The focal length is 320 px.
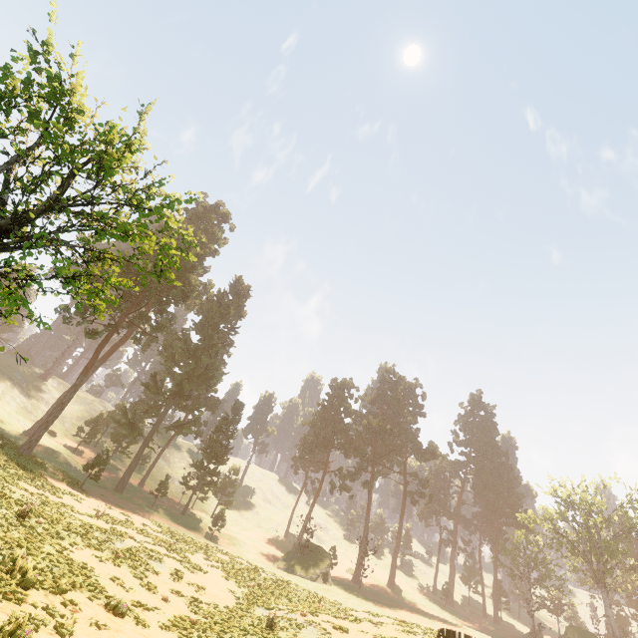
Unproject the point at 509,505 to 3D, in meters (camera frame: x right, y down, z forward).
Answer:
(36.88, 36.11, 61.62)

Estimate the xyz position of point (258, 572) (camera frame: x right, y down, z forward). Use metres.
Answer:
(-5.10, 21.46, 26.98)

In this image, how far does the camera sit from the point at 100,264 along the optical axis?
11.2 m

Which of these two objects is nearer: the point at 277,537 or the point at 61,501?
the point at 61,501

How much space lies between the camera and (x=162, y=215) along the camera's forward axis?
23.0ft

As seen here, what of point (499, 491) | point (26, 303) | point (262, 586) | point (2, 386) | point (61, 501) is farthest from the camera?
point (499, 491)

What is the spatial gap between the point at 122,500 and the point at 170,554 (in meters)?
18.1

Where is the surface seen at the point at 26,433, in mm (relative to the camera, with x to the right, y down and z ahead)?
(-32560, 12702, 35500)

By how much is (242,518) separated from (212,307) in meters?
43.9

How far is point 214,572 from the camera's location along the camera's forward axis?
21.2 meters

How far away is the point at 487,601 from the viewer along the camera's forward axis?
72.6 metres

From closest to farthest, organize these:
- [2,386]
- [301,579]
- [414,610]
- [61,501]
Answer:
[61,501]
[301,579]
[414,610]
[2,386]

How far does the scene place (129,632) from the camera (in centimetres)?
940

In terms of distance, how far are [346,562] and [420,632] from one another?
48.1 meters

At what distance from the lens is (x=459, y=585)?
247 feet

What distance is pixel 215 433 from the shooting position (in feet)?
154

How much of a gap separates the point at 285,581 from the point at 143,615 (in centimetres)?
2065

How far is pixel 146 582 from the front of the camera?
14812mm

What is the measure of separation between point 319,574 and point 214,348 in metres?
29.9

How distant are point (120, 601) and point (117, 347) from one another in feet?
125

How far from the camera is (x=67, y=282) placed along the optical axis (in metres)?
6.82

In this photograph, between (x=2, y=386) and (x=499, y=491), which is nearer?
(x=2, y=386)

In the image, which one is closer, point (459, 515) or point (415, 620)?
point (415, 620)
